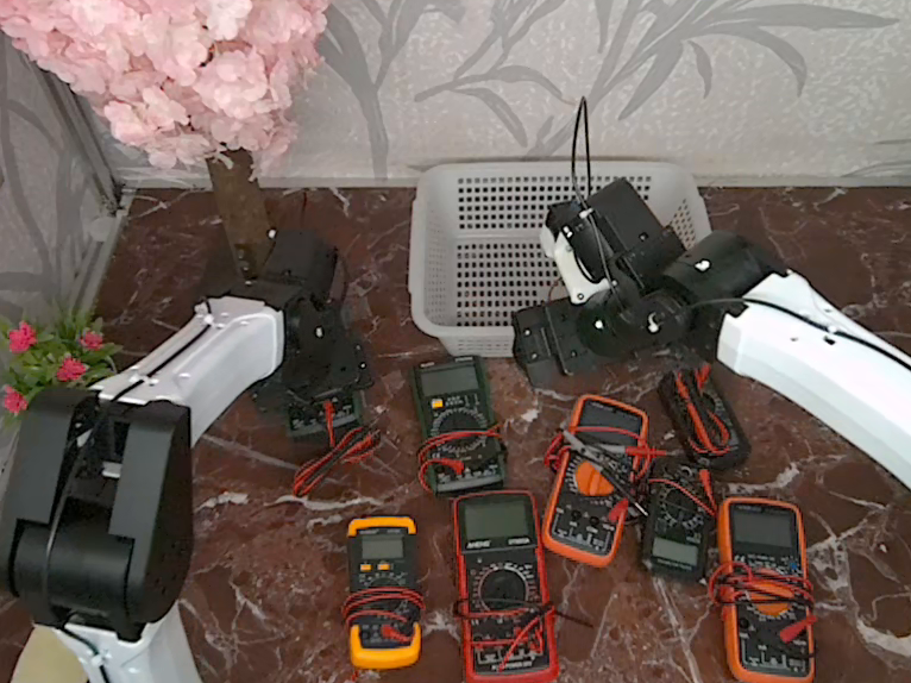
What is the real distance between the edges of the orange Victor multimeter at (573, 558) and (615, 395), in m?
0.178
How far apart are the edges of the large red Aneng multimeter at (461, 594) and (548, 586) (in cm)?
8.5
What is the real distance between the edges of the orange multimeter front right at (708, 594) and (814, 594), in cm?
9.8
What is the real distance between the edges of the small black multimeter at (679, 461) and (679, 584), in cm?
12.0
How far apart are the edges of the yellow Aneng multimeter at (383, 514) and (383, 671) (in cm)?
14.4
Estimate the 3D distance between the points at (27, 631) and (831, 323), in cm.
79.1
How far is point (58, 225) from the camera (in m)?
1.153
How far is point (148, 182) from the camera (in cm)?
126.9
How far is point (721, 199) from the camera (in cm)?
122.3
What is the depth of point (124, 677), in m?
0.551
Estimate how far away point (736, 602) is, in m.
0.830
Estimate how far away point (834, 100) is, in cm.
118.1
